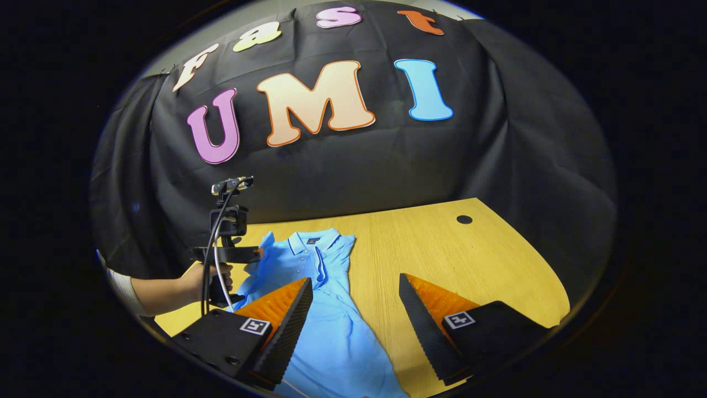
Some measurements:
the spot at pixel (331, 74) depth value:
42.6cm
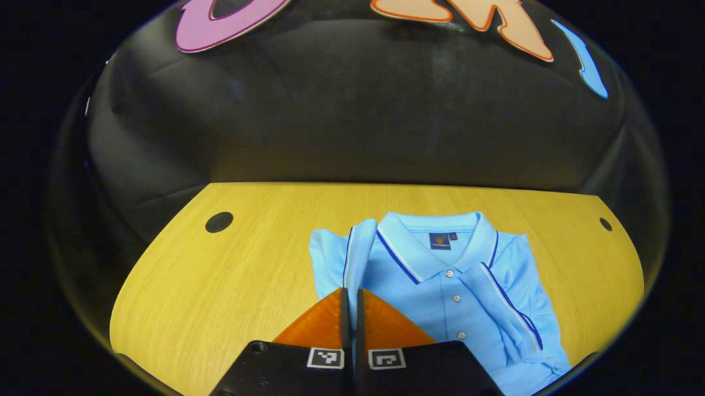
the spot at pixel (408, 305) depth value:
16.9cm
